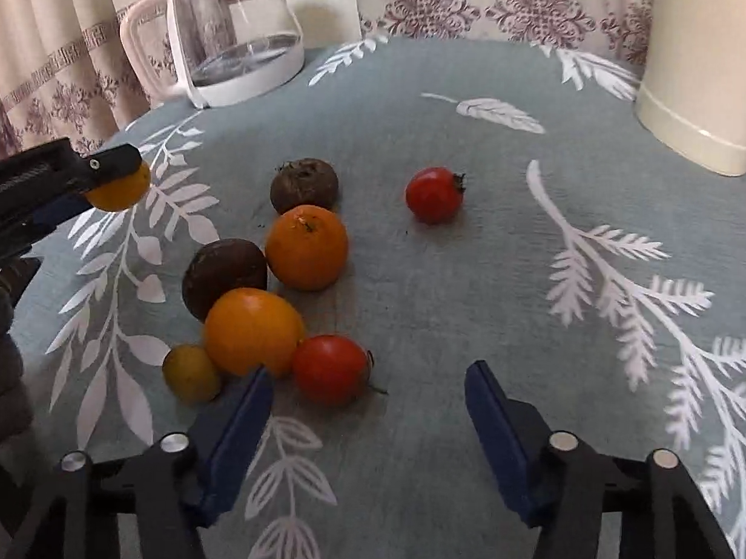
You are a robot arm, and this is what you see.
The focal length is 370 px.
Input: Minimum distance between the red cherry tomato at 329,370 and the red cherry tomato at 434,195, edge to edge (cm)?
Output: 8.2
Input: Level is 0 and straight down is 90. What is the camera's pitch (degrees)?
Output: 51
